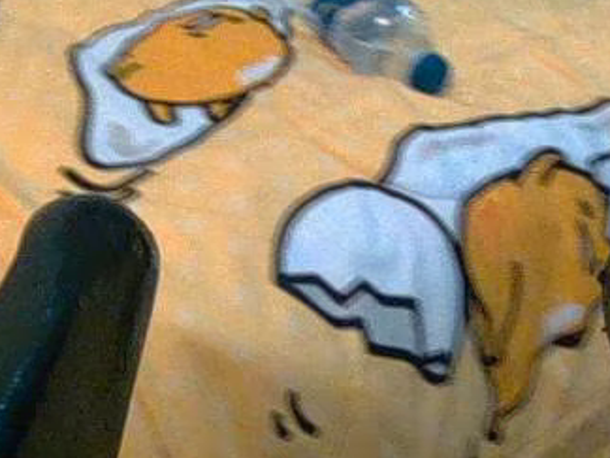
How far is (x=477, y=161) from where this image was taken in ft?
1.480

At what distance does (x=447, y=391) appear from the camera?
1.299 feet

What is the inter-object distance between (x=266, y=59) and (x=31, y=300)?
440 mm

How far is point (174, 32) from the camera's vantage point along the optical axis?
522mm

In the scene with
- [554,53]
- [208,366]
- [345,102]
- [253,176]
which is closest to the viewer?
[208,366]

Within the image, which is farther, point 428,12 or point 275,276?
point 428,12

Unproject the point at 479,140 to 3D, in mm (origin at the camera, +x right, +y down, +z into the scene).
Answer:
(107, -54, 465)

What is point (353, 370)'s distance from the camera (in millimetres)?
357

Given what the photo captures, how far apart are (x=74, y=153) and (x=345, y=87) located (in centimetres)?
17.8

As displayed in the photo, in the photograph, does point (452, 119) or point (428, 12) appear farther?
point (428, 12)

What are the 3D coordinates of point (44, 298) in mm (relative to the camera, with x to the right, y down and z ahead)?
(-25, 7, 75)

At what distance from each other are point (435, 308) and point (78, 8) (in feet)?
1.146

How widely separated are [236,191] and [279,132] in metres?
0.062

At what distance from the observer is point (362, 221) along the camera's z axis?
39.5 centimetres

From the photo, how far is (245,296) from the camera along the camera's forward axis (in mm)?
342

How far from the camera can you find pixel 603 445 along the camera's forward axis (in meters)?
0.500

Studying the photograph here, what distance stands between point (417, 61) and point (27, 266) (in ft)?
1.458

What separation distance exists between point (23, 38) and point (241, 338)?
0.291 metres

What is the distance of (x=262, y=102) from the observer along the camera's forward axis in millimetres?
453

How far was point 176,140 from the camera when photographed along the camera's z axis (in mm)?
409

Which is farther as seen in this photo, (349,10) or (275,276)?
(349,10)

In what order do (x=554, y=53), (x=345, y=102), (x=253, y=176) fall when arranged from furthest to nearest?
1. (x=554, y=53)
2. (x=345, y=102)
3. (x=253, y=176)

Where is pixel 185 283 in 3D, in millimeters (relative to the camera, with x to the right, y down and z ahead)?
(-52, 23, 333)
